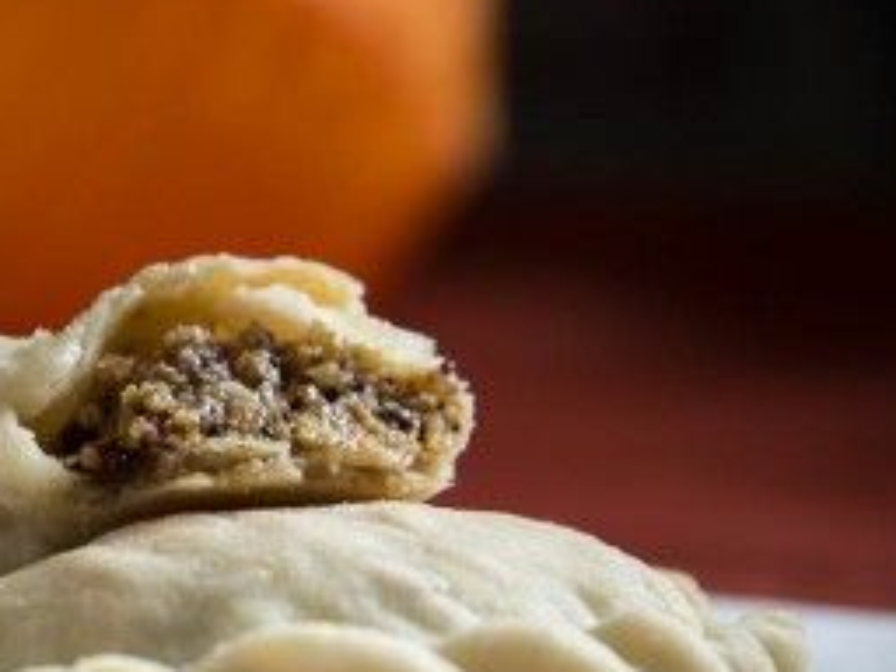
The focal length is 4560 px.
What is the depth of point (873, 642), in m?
0.477
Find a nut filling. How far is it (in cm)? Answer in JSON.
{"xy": [250, 411], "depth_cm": 39.8}
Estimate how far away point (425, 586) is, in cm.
37.6
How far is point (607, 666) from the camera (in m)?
0.363
